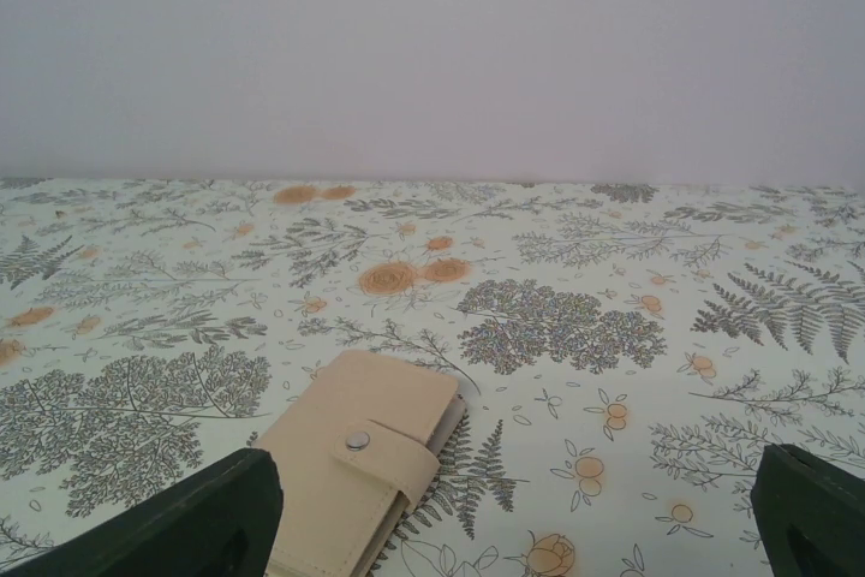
In the camera view, which horizontal direction from the gripper is the tan cover located at (x=375, y=396) in?
A: right
B: left
B: left
Which side of the frame must the small metal snap located at (x=357, y=439) be shifted toward so it is in line with the gripper?
A: right
B: left
A: right
